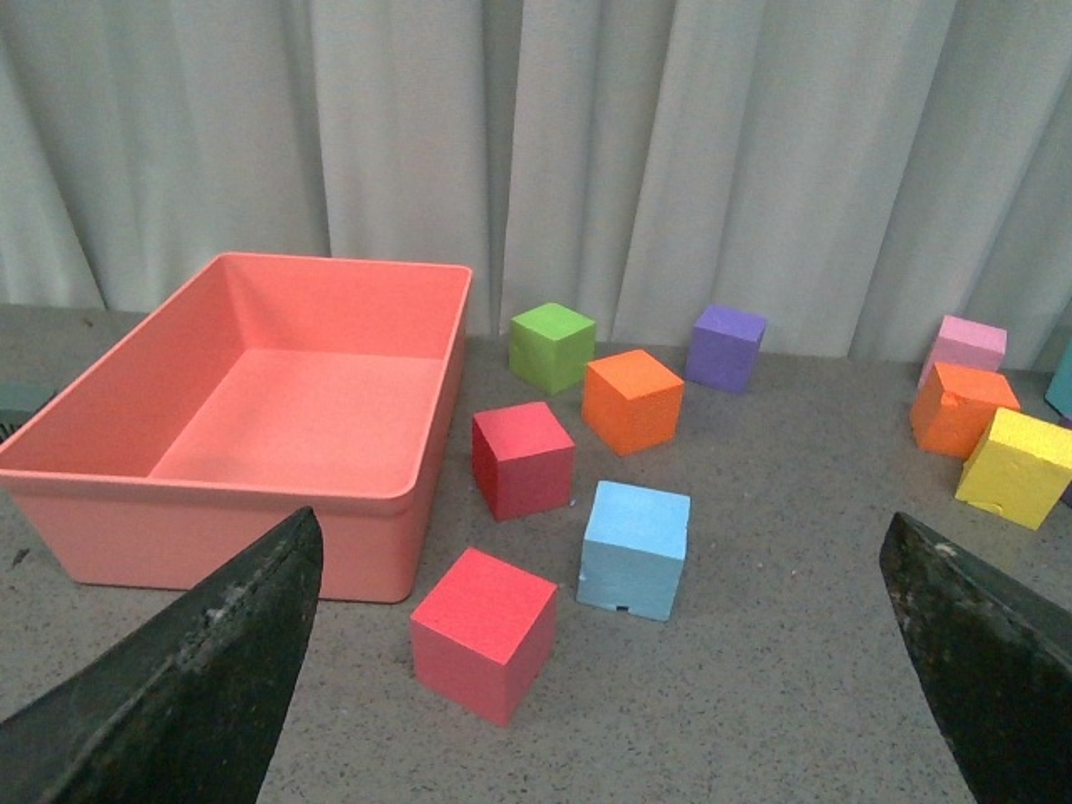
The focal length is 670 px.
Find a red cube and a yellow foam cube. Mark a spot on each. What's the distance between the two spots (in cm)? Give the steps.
Red cube: at (481, 628), depth ≈ 35.0 cm
Yellow foam cube: at (1017, 469), depth ≈ 51.2 cm
Difference across the image ≈ 40.7 cm
Depth difference = 51.2 - 35.0 = 16.2 cm
Straight-line distance = √(difference across the image² + depth difference²) = √(40.7² + 16.2²) = 43.8 cm
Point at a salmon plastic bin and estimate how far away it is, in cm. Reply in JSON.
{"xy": [288, 384], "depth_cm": 64.4}
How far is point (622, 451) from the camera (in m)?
0.573
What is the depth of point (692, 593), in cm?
45.3
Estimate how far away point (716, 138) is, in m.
0.624
